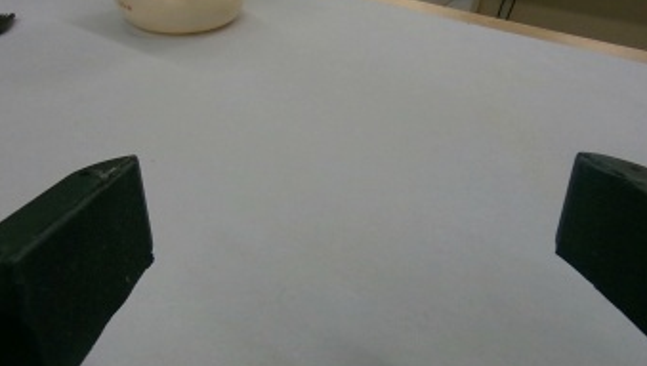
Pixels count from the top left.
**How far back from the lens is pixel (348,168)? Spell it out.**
twenty-one centimetres

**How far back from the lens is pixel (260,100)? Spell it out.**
twenty-six centimetres

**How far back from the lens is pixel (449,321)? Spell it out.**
fifteen centimetres

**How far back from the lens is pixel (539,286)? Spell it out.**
sixteen centimetres

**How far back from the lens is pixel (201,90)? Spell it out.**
twenty-six centimetres

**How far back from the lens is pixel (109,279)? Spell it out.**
eight centimetres

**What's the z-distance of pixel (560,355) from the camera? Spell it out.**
fourteen centimetres

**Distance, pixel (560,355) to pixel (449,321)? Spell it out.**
four centimetres

